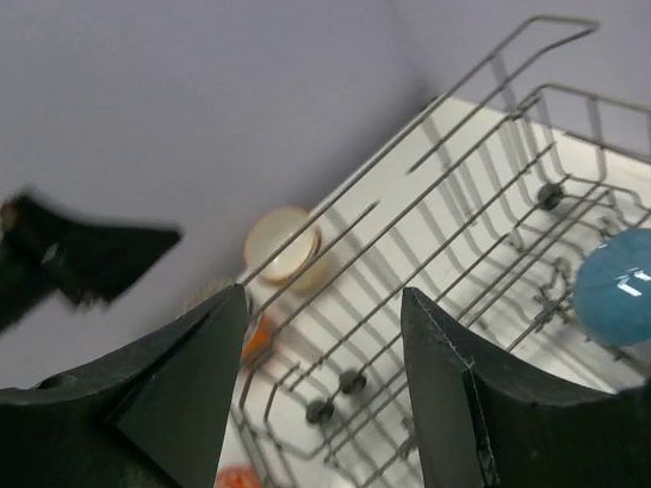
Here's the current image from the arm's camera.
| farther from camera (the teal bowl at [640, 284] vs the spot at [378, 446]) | The spot at [378, 446] |
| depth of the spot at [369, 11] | 76.8 centimetres |
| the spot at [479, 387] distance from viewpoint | 7.2 centimetres |
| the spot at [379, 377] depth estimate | 55.8 centimetres |
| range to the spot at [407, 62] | 84.1 centimetres |
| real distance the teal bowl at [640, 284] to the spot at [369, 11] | 61.5 centimetres |
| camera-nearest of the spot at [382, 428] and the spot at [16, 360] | The spot at [382, 428] |
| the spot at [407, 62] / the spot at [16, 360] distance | 82.4 centimetres |
